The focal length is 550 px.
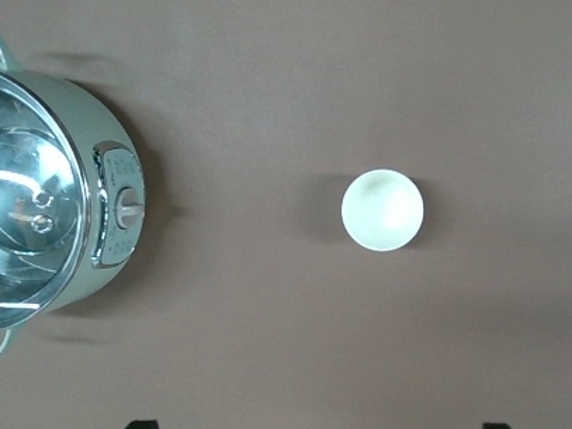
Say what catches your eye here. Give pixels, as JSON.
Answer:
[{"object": "glass lid", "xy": [0, 207]}]

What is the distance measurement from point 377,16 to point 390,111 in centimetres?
9.8

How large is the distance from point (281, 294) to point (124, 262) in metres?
0.17

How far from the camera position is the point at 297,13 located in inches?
22.99

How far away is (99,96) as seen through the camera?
630mm

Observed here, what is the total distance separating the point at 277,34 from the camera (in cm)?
59.0

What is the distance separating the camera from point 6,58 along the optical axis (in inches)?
20.40

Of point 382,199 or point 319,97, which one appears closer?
point 382,199

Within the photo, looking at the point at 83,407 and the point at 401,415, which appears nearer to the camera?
the point at 401,415

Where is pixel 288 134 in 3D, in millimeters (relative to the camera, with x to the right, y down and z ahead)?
(5, -86, 599)

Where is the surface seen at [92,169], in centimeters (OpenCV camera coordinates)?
(-17.0, -3.9, 51.0)

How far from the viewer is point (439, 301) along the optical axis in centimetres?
58.8

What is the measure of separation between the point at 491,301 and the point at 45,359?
526mm

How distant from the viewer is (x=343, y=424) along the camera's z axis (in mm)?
621

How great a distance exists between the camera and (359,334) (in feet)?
1.99

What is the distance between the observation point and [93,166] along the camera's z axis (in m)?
0.51

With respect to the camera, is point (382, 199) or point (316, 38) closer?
point (382, 199)

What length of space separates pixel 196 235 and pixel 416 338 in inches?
10.79
